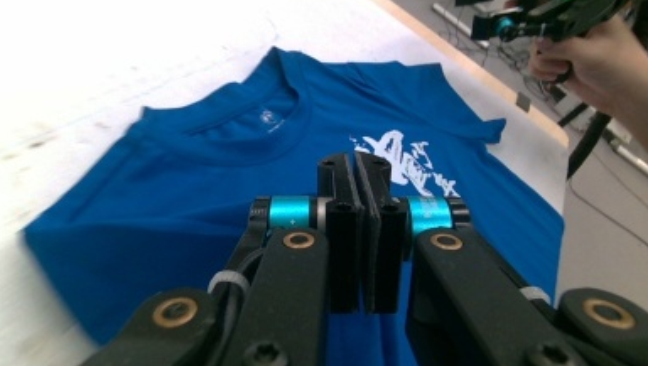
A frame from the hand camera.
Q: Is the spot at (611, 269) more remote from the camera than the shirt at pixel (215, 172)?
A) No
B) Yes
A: B
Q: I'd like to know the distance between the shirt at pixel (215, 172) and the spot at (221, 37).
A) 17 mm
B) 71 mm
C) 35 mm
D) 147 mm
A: D
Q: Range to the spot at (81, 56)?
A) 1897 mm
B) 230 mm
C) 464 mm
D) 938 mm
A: B
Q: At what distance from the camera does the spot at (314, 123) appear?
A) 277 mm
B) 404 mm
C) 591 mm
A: A
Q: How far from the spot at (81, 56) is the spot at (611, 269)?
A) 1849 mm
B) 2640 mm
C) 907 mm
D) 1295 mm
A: A
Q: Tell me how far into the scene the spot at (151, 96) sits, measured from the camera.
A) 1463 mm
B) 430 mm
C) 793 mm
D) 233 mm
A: D
